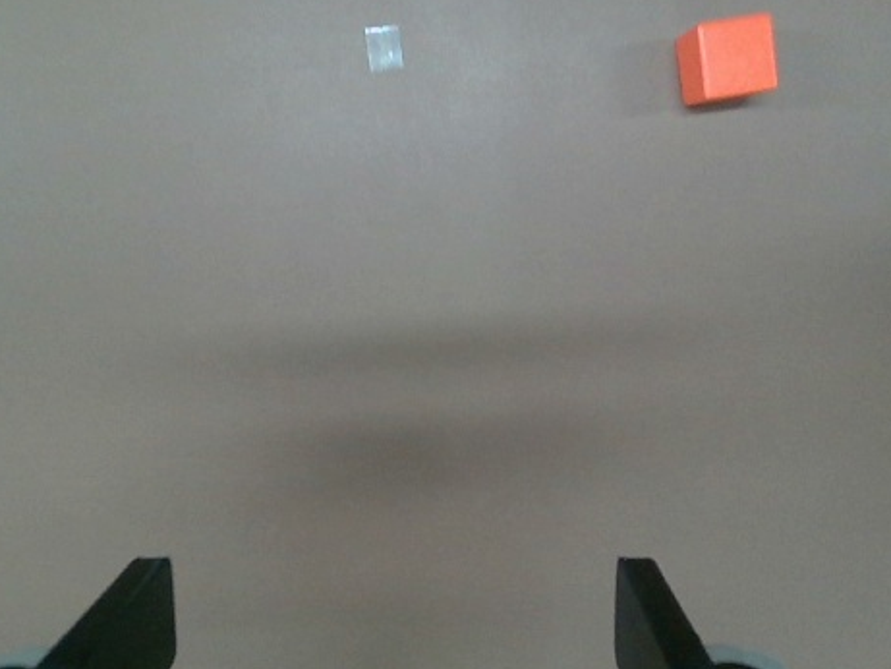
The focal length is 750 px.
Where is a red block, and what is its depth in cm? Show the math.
Location: (729, 58)
Edge pixels: (680, 66), (775, 52)
Span in pixels = √((775 - 680)² + (66 - 52)²) = 96 px
Actual span ≈ 6.1 cm
Depth = focal length · actual span / span in pixels = 750 · 6.1 / 96 = 47.7 cm
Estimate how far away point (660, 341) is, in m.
0.563
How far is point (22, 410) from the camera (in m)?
0.571
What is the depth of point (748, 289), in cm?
55.8
